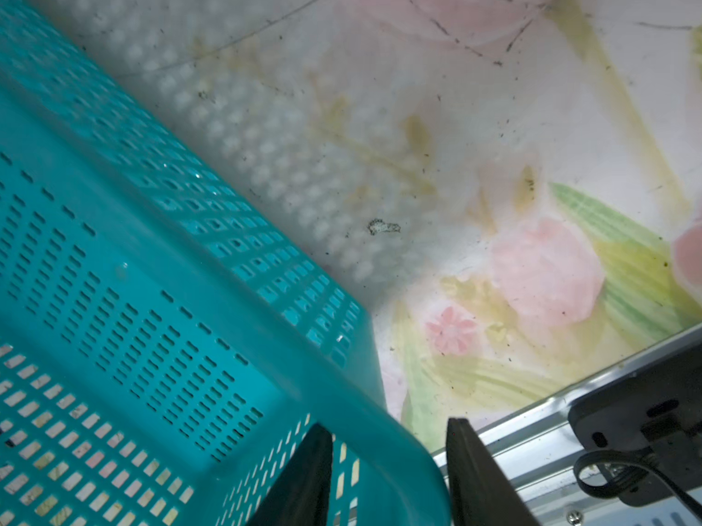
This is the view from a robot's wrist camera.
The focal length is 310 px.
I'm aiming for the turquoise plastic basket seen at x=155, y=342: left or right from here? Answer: Left for the turquoise plastic basket seen at x=155, y=342.
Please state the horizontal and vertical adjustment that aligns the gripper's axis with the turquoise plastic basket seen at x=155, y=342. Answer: The gripper should go 6.5in to the left and 2.3in down.
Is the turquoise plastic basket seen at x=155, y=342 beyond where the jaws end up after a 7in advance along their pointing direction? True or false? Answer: false
